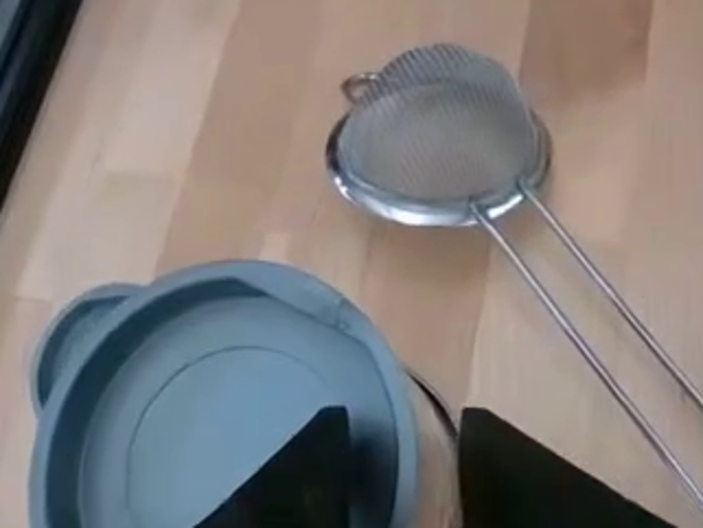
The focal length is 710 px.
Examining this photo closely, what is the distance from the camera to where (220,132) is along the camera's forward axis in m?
0.330

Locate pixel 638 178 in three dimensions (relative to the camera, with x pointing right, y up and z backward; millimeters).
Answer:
(105, 31, -264)

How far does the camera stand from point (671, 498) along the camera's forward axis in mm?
219

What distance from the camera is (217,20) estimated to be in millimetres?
357

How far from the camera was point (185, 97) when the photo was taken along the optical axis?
1.127 feet

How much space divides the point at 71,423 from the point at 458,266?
0.583 feet

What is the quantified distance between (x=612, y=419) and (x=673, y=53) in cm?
14.4

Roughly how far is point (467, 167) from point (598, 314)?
0.069m

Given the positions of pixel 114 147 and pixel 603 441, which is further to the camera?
pixel 114 147

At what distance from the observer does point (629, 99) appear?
277mm

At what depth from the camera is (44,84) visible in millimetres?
375

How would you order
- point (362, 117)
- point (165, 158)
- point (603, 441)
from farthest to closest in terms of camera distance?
point (165, 158), point (362, 117), point (603, 441)

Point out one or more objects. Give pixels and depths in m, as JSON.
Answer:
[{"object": "can", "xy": [231, 448], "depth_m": 0.113}]

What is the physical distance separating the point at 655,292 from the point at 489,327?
5.8 cm

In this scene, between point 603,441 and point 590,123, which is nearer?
point 603,441

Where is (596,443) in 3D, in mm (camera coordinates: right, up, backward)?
(81, -59, -232)

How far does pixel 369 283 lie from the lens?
278mm

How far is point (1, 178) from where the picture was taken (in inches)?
13.95
